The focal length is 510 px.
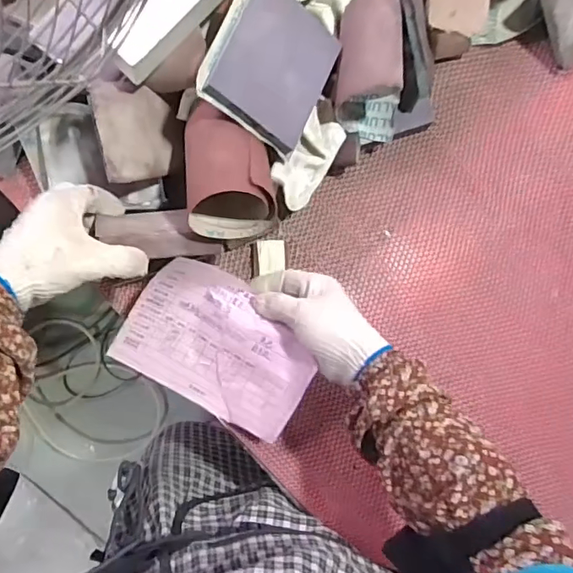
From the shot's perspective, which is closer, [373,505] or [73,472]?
[373,505]

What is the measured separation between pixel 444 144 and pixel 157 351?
15.61 inches

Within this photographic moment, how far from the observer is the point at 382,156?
61.2 centimetres

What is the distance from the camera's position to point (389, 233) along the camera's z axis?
0.609 m

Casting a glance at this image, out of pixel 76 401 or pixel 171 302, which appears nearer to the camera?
pixel 171 302

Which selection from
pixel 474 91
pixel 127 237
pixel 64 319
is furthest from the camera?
pixel 64 319

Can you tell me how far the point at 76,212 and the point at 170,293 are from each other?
12.7 cm

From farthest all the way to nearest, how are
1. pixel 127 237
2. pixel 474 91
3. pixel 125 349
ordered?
pixel 474 91, pixel 125 349, pixel 127 237

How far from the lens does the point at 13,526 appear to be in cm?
114.9

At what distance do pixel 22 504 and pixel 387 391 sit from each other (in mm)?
1125

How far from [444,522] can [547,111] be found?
471 mm

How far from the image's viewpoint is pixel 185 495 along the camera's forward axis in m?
0.574

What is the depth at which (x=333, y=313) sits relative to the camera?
1.633ft

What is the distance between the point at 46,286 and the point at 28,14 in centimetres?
32.3

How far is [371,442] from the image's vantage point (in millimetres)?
460

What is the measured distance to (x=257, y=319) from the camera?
526 millimetres

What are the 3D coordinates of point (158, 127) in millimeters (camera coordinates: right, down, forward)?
(-130, -157, 523)

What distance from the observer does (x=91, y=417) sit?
3.915 feet

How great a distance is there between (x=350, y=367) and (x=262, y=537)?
0.561 feet

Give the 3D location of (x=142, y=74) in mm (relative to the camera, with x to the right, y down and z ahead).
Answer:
(-130, -186, 468)

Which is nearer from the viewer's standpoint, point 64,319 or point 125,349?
point 125,349

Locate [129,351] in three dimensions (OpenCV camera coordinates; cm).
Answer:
(-16.8, 6.9, 52.8)

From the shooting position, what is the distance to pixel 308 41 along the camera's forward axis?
0.514m
